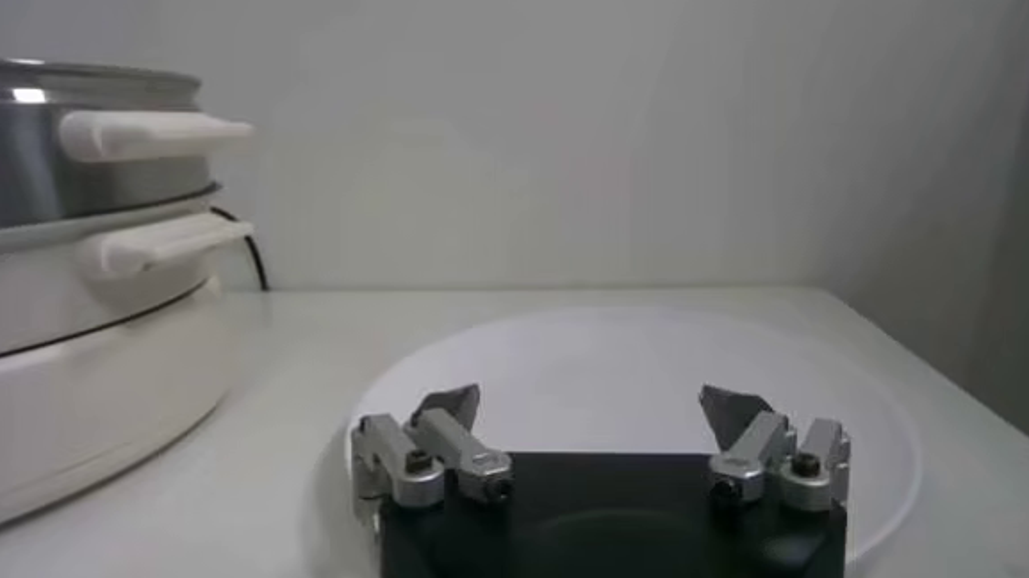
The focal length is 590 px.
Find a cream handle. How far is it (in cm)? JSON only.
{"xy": [100, 134], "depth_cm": 27.9}
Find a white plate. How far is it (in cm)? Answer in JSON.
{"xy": [591, 377], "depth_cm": 43.5}
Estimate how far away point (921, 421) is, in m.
0.374
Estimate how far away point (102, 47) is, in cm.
61.7
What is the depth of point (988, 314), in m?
0.677
